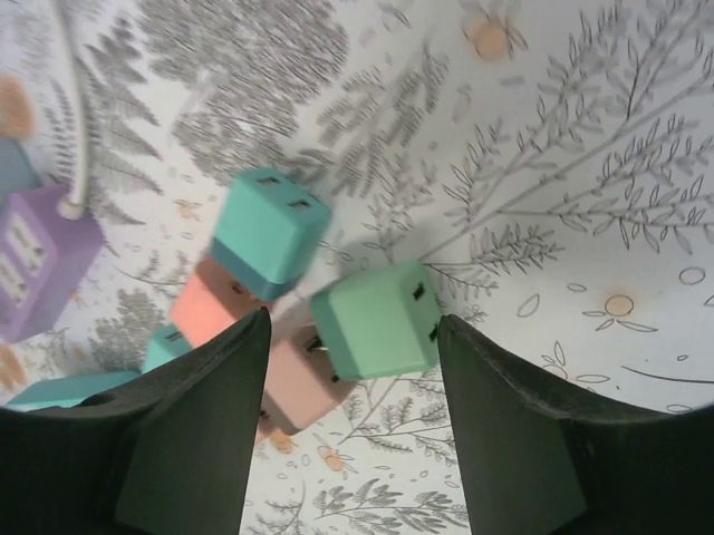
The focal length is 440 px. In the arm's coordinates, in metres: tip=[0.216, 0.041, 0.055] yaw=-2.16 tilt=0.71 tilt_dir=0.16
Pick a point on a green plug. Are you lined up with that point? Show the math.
Green plug: pixel (374, 319)
Going straight down, the gripper lands at: (380, 301)
Error right in the image ≈ -0.002 m
Error up in the image ≈ -0.007 m
Image right, in the arm's axes = (cos(yaw), sin(yaw)) = (cos(-2.16), sin(-2.16)) = (-0.556, -0.831)
Image up, in the arm's axes = (-sin(yaw), cos(yaw)) = (0.831, -0.556)
Move = error right · image right + error up · image up = -0.002 · (-0.556, -0.831) + (-0.007) · (0.831, -0.556) = (-0.005, 0.006) m
New position = tip + move = (0.216, 0.041) + (-0.005, 0.006) = (0.211, 0.047) m
Distance to move = √((-0.005)² + 0.006²) = 0.008 m
Lined up (within 0.02 m)? 0.008 < 0.02, so yes
